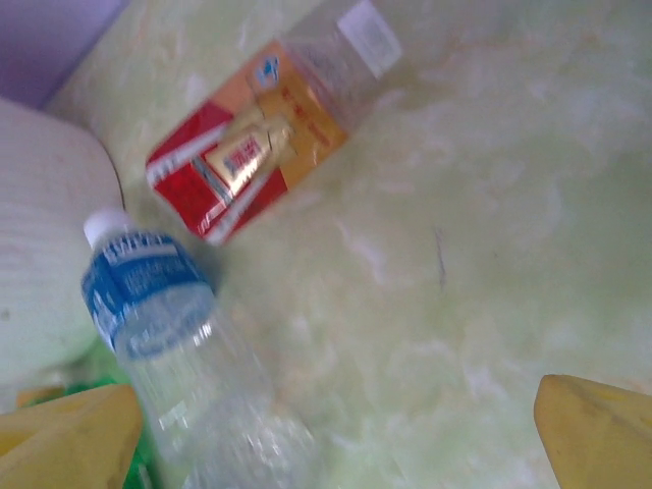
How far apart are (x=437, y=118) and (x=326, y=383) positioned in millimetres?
146

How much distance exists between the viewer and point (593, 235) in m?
0.155

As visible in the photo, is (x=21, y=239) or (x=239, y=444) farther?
(x=21, y=239)

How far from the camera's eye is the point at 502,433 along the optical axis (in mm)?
167

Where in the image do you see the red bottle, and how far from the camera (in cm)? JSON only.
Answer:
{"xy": [246, 164], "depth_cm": 17.9}

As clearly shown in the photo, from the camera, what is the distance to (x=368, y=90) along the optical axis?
20.9cm

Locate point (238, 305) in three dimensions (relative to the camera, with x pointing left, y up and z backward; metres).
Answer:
(0.055, -0.037, -0.244)

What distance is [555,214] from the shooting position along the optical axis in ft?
0.532

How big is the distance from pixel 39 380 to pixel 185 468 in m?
0.259

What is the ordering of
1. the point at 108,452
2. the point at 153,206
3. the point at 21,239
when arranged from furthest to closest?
the point at 153,206 → the point at 21,239 → the point at 108,452

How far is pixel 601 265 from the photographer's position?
0.153 meters

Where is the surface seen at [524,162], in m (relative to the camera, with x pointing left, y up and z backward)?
(-0.084, 0.036, -0.169)

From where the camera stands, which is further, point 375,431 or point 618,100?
point 375,431

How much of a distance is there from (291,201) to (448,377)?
0.409 feet

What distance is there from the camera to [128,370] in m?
0.203

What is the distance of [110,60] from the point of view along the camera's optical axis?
33.3 cm

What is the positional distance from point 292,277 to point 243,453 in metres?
0.095

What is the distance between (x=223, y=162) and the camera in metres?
0.180
